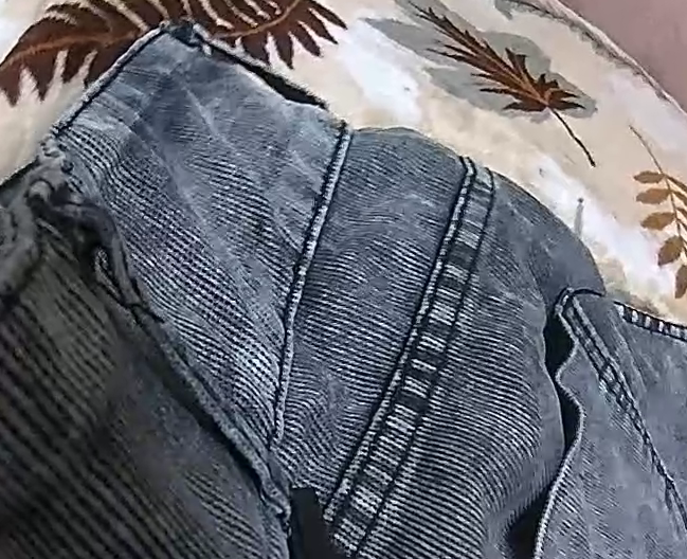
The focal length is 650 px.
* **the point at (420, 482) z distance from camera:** 0.129 m.
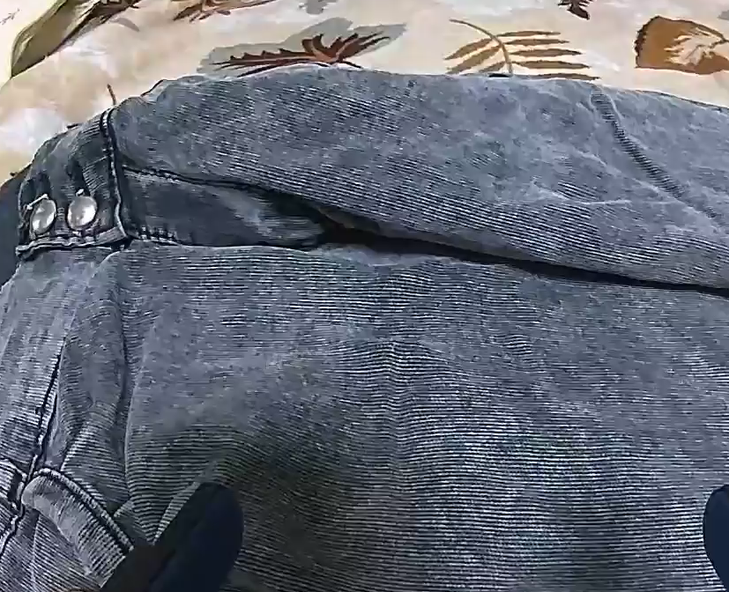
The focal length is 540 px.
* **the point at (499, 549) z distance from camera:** 0.126 m.
